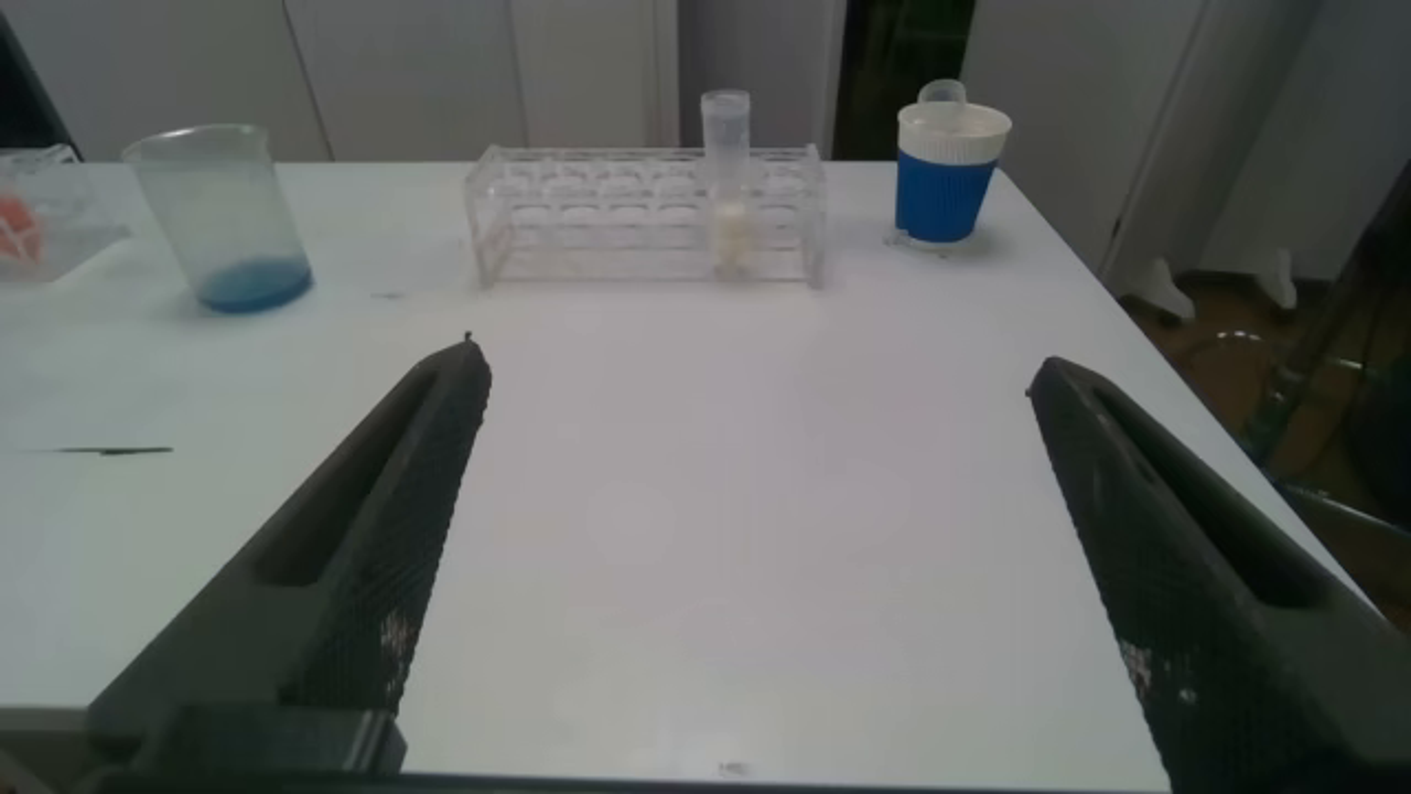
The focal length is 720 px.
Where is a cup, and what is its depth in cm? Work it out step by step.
Location: (953, 133)
Edge pixels: (899, 150), (989, 182)
Apparent size = √((989 − 899)² + (182 − 150)²) = 96 px
True size ≈ 6.7 cm
Depth = focal length × true size / apparent size = 720 × 6.7 / 96 = 50.2 cm
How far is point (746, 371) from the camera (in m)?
0.421
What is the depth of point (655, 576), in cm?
30.8
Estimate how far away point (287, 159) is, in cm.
139.5
